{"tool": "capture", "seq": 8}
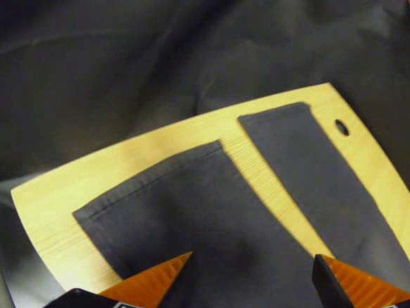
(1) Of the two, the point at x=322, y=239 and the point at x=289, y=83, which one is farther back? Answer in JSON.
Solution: {"value": "point at x=289, y=83"}
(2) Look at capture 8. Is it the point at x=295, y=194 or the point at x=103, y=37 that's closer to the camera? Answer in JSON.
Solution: {"value": "point at x=295, y=194"}
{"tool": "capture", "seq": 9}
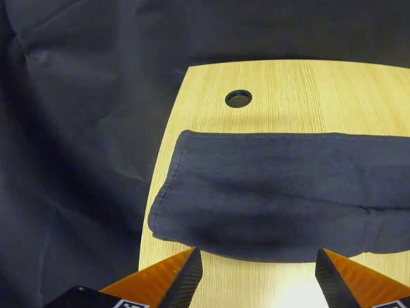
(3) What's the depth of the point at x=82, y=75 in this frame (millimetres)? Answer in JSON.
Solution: {"value_mm": 481}
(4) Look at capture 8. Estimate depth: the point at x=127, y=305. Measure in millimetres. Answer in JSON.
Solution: {"value_mm": 71}
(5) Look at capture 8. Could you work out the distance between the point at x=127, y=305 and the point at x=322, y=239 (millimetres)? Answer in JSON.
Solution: {"value_mm": 333}
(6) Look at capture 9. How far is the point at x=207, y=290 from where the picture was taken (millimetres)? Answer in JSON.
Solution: {"value_mm": 250}
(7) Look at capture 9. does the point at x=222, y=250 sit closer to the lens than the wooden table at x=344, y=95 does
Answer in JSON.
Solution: {"value": true}
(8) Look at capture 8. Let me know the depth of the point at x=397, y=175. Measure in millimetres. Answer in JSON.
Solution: {"value_mm": 528}
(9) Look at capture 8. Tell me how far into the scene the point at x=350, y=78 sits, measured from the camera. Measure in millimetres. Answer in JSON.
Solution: {"value_mm": 557}
